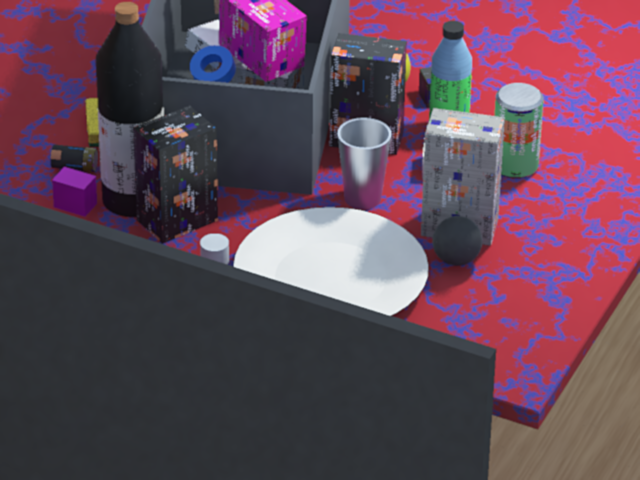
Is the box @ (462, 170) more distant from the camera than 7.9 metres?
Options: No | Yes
No
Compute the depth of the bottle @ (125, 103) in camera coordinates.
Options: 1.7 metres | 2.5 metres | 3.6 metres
3.6 metres
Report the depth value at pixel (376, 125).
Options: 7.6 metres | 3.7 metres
3.7 metres
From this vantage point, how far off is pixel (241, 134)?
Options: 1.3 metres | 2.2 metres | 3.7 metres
3.7 metres
